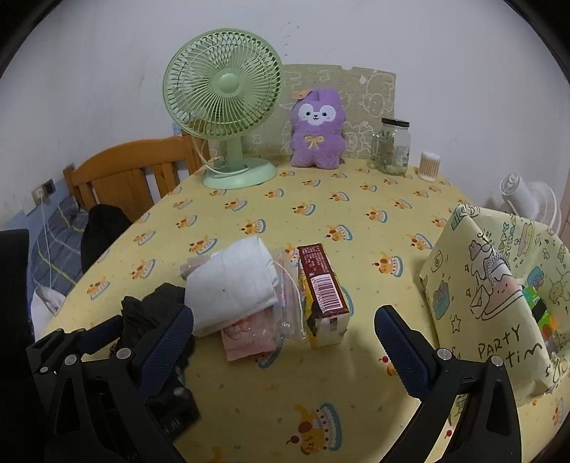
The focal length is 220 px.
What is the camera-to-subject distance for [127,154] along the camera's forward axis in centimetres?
62.8

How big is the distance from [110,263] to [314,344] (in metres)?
0.301

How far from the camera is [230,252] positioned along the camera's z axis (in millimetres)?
187

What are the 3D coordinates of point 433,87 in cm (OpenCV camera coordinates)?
(42.9, -44.9, 39.2)

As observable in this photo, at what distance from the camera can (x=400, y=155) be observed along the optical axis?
1.468 ft

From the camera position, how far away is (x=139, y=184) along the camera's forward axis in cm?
70.6

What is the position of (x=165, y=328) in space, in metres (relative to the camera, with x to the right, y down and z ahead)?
(-0.053, 0.038, 0.084)

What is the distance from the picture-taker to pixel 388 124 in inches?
16.52

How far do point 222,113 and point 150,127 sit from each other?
49.0cm

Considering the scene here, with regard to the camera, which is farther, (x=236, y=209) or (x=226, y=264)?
(x=236, y=209)

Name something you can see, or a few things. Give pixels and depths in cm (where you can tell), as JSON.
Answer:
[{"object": "wooden chair", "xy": [121, 178], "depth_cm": 69.2}, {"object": "glass jar", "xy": [392, 146]}, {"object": "green fan", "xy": [224, 107], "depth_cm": 30.6}, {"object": "purple plush", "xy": [317, 128], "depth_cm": 46.0}, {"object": "pink pouch", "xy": [249, 335], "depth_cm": 16.2}, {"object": "swab tub", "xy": [429, 166], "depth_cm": 44.0}]

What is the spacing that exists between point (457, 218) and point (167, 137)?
2.568ft

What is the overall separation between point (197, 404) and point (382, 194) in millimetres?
424

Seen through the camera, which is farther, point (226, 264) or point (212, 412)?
point (226, 264)

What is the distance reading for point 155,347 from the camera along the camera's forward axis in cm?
7.0

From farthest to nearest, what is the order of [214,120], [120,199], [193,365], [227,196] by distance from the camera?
[120,199]
[227,196]
[214,120]
[193,365]

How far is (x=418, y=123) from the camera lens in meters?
0.474

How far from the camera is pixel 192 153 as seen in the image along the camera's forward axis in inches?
23.86
